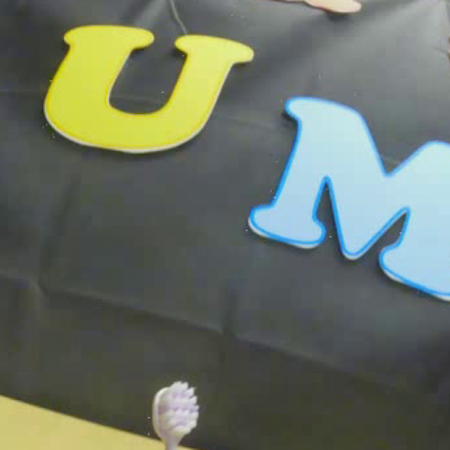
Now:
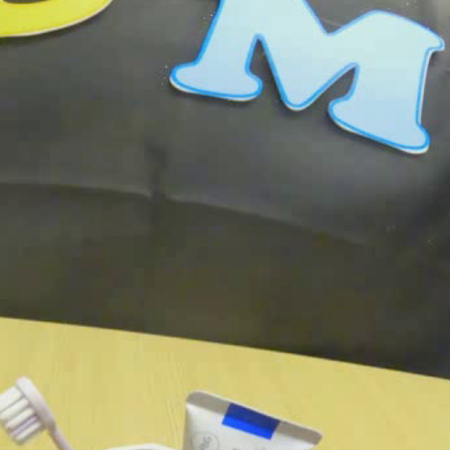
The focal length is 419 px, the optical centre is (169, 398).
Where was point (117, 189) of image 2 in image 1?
[195, 323]
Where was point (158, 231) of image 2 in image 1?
[224, 363]
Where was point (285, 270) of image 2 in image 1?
[328, 405]
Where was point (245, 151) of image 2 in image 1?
[306, 299]
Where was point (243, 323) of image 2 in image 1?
[286, 448]
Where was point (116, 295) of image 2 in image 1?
hidden
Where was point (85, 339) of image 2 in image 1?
[150, 449]
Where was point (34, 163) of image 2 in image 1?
[129, 289]
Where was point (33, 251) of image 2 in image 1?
[116, 365]
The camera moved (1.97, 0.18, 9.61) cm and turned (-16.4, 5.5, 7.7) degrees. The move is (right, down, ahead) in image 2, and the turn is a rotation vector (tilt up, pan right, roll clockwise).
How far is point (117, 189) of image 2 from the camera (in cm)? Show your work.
Same point in image 1: (195, 323)
Lens distortion: too large to triangulate
Depth ≈ 49.4 cm
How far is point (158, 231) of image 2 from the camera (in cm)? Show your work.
Same point in image 1: (224, 363)
Lens distortion: too large to triangulate
Depth ≈ 54.0 cm
